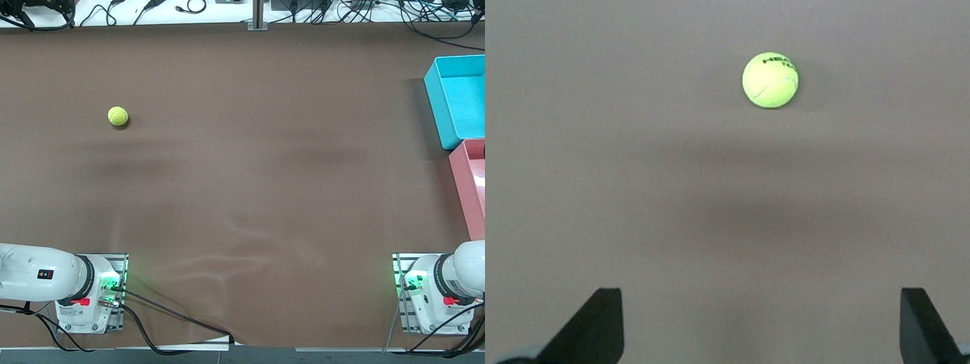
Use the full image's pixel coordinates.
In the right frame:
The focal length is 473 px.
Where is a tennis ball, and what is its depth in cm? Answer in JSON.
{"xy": [771, 80], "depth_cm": 53.7}
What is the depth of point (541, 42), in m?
0.59
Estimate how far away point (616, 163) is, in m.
0.61
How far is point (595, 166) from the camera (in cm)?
61.4
